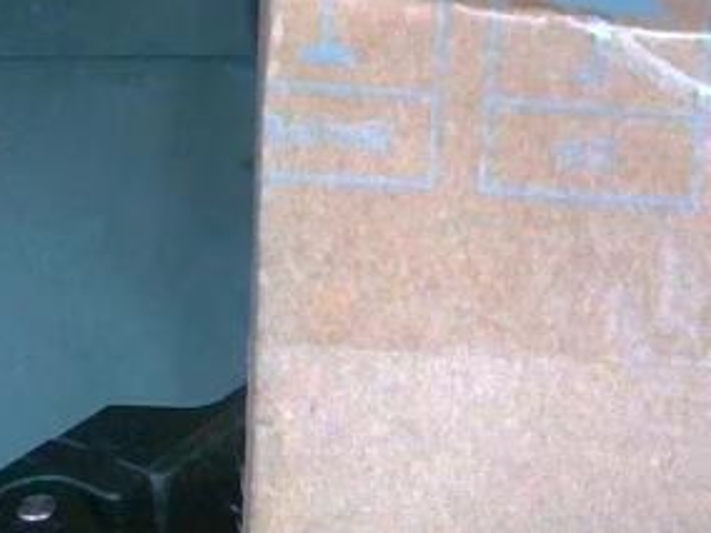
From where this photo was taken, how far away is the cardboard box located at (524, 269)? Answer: 10.7 cm.
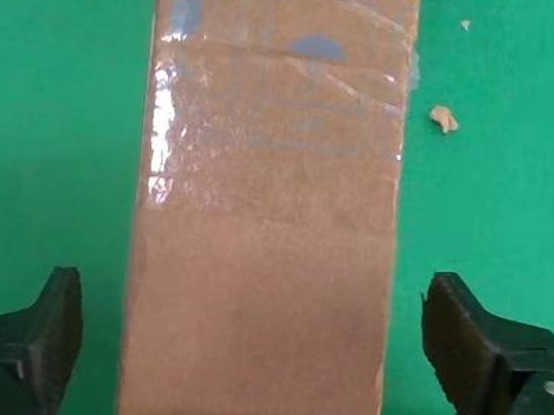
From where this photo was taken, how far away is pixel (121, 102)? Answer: 37.0 cm.
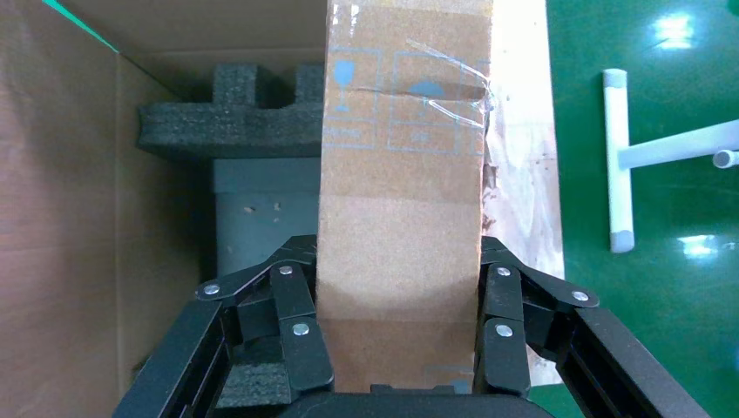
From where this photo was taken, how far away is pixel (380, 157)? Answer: 11.3 cm.
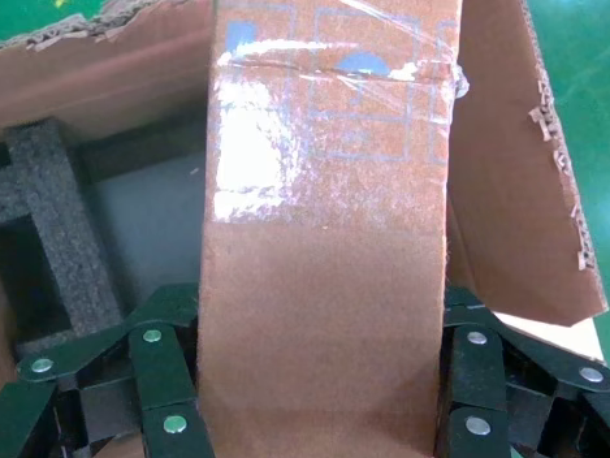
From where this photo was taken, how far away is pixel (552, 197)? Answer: 36.8 cm.
